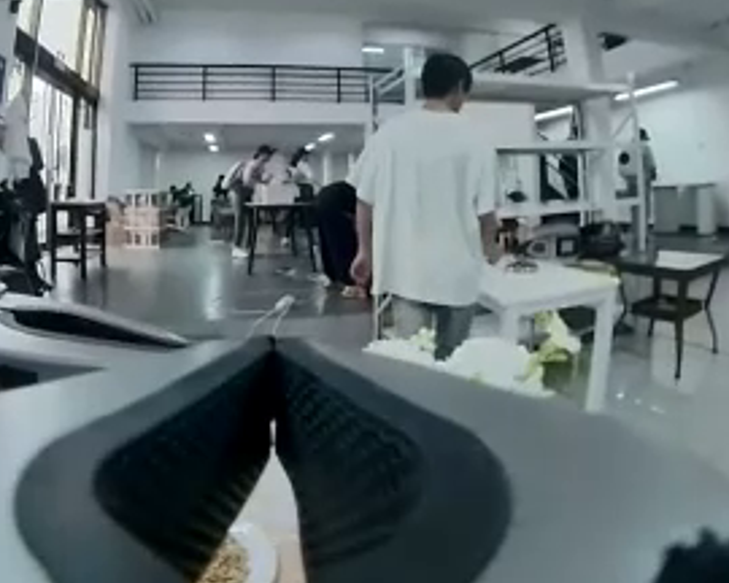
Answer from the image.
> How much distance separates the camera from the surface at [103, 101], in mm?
3900mm
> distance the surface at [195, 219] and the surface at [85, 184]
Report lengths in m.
1.513m
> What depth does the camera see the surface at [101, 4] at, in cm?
341.4cm
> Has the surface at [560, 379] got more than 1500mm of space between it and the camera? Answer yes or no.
yes
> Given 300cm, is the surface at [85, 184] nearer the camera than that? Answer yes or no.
no
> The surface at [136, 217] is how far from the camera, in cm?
470.6cm
